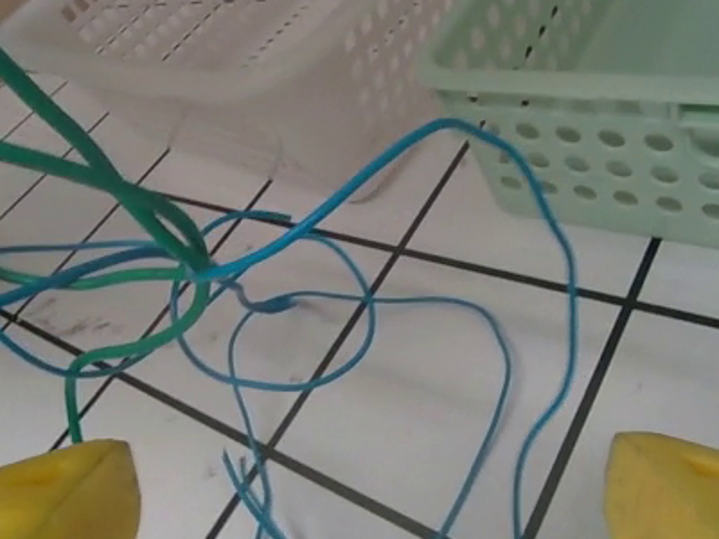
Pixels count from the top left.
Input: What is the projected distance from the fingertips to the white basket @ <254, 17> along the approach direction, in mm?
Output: 435
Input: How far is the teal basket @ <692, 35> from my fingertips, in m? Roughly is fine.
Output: 0.31
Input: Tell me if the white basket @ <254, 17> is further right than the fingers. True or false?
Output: false
